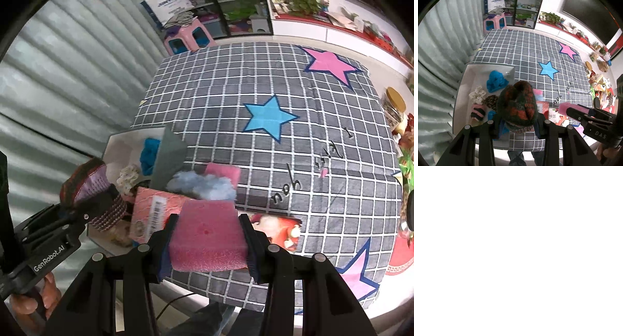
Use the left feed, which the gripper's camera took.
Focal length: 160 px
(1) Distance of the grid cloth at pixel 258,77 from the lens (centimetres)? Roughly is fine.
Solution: About 36 centimetres.
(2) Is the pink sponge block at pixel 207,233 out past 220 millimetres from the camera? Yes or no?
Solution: No.
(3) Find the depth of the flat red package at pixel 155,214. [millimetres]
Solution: About 187 millimetres.
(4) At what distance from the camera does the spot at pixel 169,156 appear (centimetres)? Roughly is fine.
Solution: About 31 centimetres.
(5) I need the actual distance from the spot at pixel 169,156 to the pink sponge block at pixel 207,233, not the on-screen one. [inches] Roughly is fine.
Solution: About 9 inches.
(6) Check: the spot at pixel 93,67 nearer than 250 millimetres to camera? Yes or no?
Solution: No.
